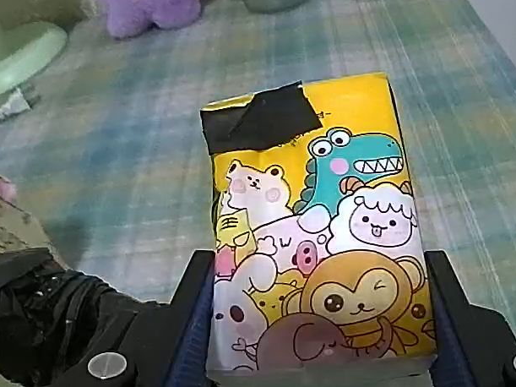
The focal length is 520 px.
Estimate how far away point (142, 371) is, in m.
0.076
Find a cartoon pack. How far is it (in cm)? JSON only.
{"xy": [319, 229], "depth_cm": 11.1}
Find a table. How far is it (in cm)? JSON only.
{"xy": [492, 77], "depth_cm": 41.8}
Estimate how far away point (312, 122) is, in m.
0.128
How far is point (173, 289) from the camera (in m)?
0.300
